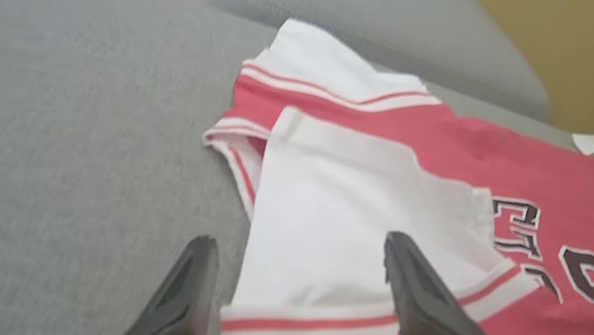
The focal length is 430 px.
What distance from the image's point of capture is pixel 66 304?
14.5 centimetres

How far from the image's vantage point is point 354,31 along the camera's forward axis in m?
0.589

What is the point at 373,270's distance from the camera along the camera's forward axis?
0.177 meters

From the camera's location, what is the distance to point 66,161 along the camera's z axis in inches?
7.48

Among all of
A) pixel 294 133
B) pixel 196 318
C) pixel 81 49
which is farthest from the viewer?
pixel 81 49

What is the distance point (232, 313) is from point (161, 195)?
0.255ft

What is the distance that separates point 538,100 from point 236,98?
59.6 cm

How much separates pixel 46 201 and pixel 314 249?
0.111 meters

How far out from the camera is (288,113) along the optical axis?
0.219 meters

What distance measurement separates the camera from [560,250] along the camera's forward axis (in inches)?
10.22

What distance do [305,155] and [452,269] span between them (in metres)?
0.086

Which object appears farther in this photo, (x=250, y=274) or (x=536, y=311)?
(x=536, y=311)

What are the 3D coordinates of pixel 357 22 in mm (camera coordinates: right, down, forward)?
(82, -195, 596)

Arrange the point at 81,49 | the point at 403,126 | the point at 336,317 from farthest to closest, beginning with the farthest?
the point at 403,126 → the point at 81,49 → the point at 336,317

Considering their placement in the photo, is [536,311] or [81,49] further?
[81,49]

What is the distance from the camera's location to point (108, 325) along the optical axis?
14.4cm

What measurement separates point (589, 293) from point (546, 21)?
2.488 ft

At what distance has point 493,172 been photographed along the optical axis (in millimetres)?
304

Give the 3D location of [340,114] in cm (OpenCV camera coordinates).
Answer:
(2.9, -3.4, 28.4)

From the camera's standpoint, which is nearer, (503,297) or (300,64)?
(503,297)

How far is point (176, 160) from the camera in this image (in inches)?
8.36

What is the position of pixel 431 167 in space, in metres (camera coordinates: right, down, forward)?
(0.087, 0.000, 0.277)

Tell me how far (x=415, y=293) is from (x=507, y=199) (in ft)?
0.755
